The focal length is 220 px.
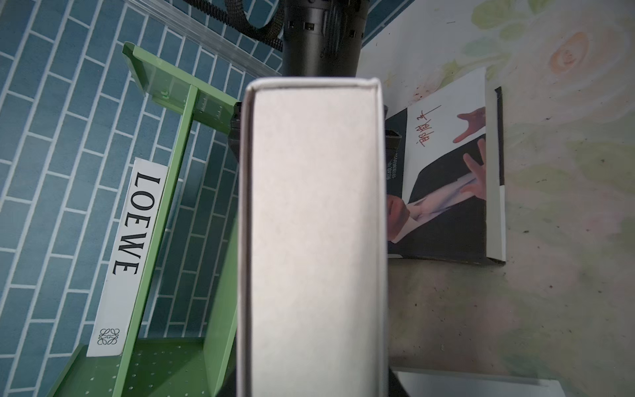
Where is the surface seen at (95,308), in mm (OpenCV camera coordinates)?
(-481, 190, 500)

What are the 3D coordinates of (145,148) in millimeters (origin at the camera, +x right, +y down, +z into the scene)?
(-404, -160, 549)

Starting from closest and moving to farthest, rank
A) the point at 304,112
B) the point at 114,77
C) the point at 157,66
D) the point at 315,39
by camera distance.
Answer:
the point at 304,112, the point at 315,39, the point at 157,66, the point at 114,77

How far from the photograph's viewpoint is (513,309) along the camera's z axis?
0.187 meters

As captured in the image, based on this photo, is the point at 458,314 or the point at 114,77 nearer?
the point at 458,314

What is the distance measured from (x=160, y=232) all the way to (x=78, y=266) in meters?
0.326

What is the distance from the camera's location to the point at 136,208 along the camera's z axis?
320 millimetres

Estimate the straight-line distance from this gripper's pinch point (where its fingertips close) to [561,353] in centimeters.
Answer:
20.1

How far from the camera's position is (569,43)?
0.643ft

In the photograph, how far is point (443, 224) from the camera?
211 millimetres

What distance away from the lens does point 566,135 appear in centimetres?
18.4

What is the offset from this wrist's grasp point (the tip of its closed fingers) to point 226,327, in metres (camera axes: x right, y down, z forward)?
(-0.161, 0.149, 0.341)

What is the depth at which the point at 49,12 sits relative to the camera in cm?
46.8

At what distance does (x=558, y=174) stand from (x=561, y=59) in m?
0.100

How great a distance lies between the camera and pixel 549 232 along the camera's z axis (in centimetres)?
18.0

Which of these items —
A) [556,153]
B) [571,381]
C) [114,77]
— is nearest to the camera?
[571,381]

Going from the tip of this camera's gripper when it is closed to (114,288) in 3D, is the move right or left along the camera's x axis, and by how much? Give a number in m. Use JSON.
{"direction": "left", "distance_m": 0.280}

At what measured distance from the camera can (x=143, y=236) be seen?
1.080 ft

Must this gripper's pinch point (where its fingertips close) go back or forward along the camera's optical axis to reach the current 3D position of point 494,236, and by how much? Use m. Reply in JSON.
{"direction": "forward", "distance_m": 0.093}

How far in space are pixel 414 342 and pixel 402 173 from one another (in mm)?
180

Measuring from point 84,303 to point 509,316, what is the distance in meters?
0.738

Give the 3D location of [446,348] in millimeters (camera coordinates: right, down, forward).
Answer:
(139, 123, 223)

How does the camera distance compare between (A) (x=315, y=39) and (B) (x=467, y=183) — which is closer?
(A) (x=315, y=39)

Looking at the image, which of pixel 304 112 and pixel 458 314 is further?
pixel 458 314

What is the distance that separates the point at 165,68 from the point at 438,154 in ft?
1.226

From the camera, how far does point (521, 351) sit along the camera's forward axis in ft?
0.584

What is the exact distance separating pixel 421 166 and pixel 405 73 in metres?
0.196
